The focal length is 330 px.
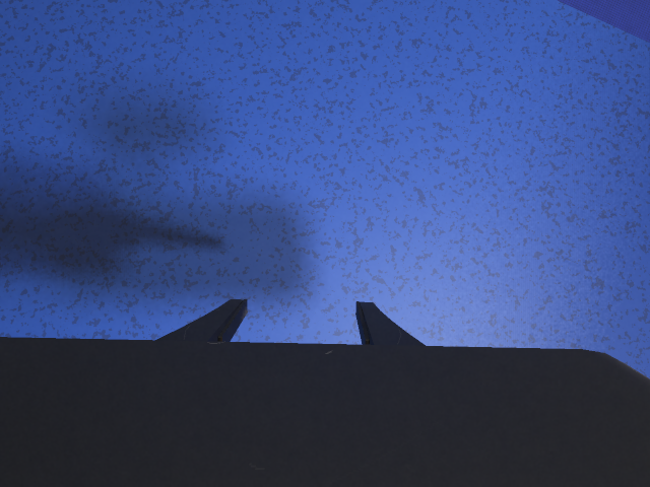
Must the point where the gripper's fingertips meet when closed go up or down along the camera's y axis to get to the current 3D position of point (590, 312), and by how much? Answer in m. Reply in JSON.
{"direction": "down", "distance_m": 0.021}

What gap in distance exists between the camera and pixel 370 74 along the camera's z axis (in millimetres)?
246

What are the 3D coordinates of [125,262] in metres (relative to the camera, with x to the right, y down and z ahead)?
(-0.133, 0.012, 0.219)

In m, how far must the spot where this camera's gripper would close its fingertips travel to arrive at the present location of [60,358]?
0.101

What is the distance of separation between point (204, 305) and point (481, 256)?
193 mm

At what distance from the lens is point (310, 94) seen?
0.241m

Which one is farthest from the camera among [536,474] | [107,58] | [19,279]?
[107,58]

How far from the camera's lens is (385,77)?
246 millimetres

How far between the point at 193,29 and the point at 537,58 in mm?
261

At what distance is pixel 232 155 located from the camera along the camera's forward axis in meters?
0.232

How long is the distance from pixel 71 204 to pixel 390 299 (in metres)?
0.225

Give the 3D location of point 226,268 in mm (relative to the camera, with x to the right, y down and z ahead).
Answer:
(-66, 17, 222)

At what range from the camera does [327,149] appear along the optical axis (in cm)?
23.6

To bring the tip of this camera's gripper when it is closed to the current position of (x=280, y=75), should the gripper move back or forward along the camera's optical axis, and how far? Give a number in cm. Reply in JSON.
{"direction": "forward", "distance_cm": 9.8}

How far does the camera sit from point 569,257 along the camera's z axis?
9.22 inches

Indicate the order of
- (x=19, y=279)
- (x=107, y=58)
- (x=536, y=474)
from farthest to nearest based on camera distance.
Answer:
1. (x=107, y=58)
2. (x=19, y=279)
3. (x=536, y=474)

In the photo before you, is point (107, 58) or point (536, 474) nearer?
point (536, 474)

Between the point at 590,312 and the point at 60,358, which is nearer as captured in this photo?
the point at 60,358

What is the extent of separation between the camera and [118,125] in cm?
23.1

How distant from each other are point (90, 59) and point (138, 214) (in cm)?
12.1

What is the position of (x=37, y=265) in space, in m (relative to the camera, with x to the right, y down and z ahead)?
(-0.189, 0.014, 0.217)

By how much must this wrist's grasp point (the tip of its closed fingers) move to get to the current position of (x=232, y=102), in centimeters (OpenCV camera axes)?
(-5.7, -12.9, 9.3)

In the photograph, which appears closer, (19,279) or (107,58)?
(19,279)

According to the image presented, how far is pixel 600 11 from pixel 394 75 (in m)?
1.382

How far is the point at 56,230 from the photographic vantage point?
0.220m

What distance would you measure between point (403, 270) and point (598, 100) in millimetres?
202

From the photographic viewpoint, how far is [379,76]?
0.806 ft
